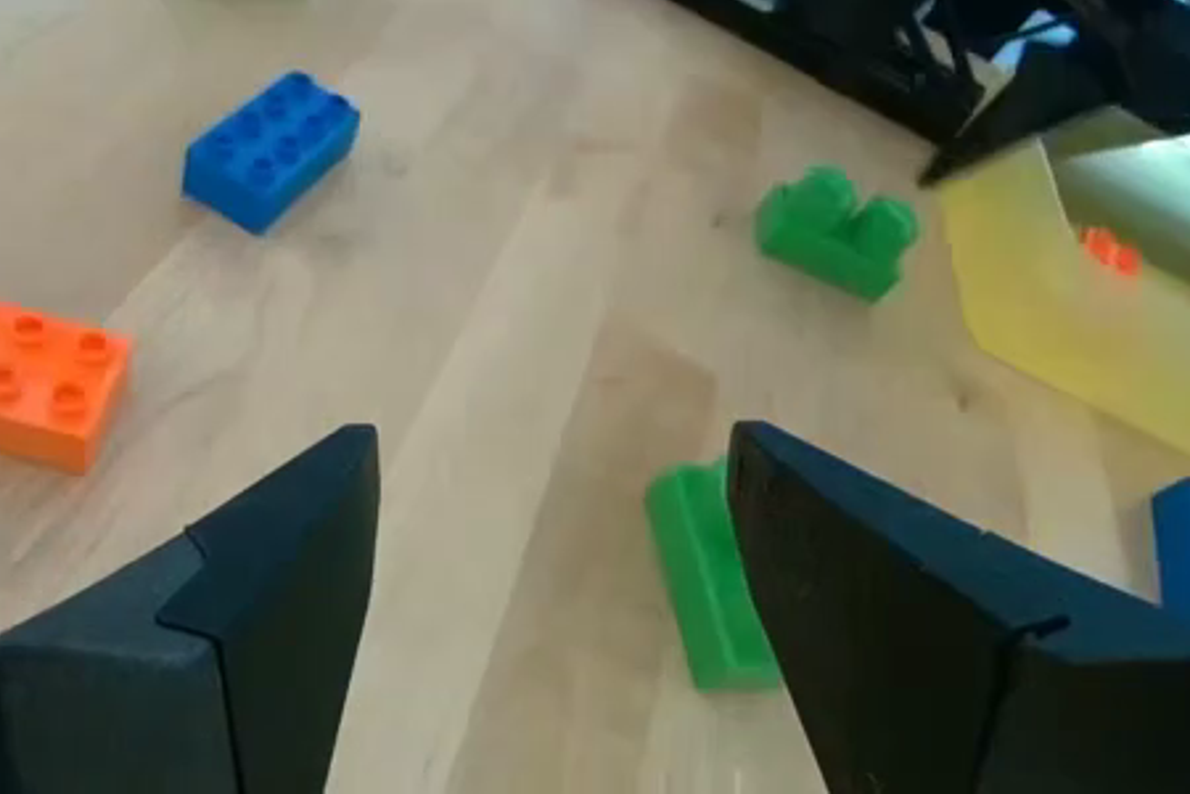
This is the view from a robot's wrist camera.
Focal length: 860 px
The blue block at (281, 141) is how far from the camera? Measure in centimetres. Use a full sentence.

The z-distance from the camera to the blue block at (281, 141) is 29.1 cm.

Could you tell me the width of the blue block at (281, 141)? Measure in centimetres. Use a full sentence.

From the image, the width of the blue block at (281, 141) is estimated at 3.4 cm.

